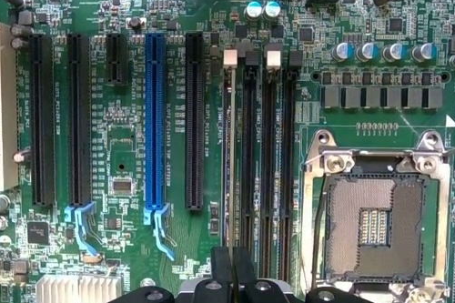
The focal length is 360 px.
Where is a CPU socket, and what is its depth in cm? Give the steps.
Position in the image: (376, 220)
Edges: (301, 208), (448, 221)
Size in pixels = √((448 − 301)² + (221 − 208)²) = 148 px
Real size ≈ 7.8 cm
Depth = focal length × real size ÷ size in pixels = 360 × 7.8 ÷ 148 = 19.0 cm
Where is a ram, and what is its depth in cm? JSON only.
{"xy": [229, 157], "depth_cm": 18.6}
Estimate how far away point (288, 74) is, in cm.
17.5
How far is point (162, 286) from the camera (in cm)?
19.6
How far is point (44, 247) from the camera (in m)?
0.198
